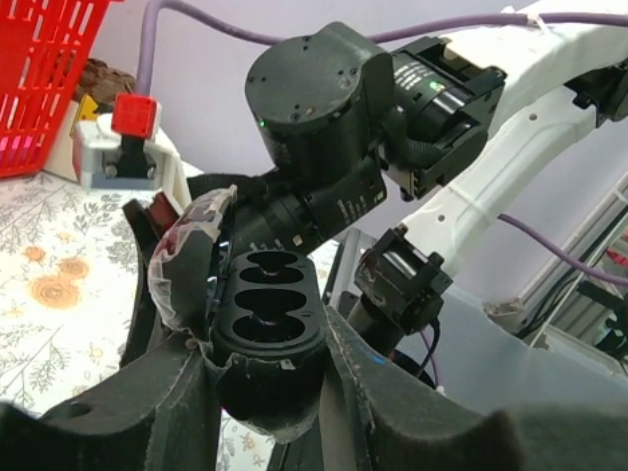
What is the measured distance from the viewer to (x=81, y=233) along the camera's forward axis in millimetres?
542

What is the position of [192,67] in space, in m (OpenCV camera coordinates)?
(-0.182, -0.250, 0.777)

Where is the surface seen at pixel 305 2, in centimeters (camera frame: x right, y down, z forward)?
(-1.2, -31.5, 71.6)

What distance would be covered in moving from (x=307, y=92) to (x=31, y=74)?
1.225 feet

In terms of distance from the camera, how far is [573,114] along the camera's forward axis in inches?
18.61

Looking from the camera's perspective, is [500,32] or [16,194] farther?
[16,194]

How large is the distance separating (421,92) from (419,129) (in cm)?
2.2

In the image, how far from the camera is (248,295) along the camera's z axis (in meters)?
0.117

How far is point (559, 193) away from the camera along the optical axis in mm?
767

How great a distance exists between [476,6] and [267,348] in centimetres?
70.0

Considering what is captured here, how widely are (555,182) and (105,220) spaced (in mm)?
605

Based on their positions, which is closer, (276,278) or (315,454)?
(276,278)

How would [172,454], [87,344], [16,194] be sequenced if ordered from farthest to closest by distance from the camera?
[16,194]
[87,344]
[172,454]

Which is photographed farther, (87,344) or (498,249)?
(498,249)

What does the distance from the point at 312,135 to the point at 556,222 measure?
64.1cm

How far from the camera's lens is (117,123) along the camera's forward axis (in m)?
0.234

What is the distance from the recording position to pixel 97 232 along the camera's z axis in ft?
1.817

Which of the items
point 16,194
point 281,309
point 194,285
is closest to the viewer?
point 194,285

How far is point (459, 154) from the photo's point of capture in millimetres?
314

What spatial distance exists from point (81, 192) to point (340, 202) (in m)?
0.419

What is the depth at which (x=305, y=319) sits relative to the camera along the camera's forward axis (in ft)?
0.364

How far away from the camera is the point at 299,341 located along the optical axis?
4.02 inches

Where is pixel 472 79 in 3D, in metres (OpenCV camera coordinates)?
(0.094, -0.094, 0.325)
